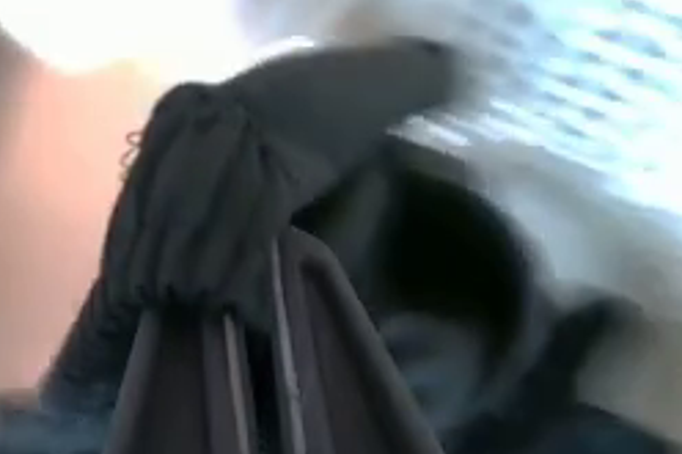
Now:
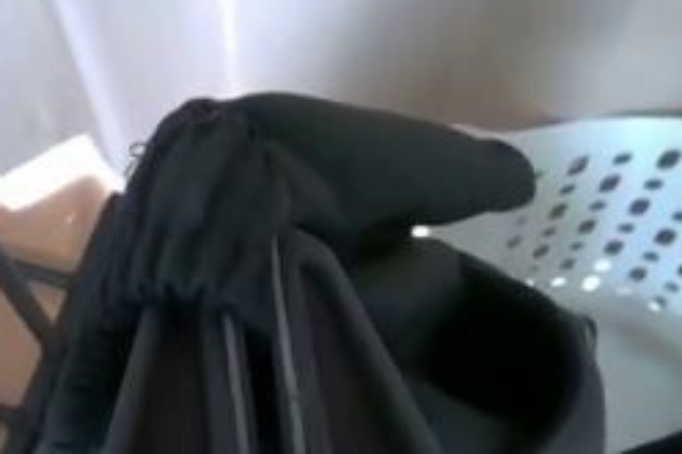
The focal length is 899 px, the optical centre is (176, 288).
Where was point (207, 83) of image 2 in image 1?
out of view
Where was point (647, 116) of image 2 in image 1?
out of view
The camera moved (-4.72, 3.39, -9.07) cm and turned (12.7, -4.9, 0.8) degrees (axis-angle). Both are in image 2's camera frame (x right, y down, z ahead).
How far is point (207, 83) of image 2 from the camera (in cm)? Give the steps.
Match in image 1: out of view, so can't triangulate
Estimated depth: about 85.2 cm
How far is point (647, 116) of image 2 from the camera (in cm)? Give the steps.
Match in image 1: out of view, so can't triangulate
Estimated depth: about 65.9 cm
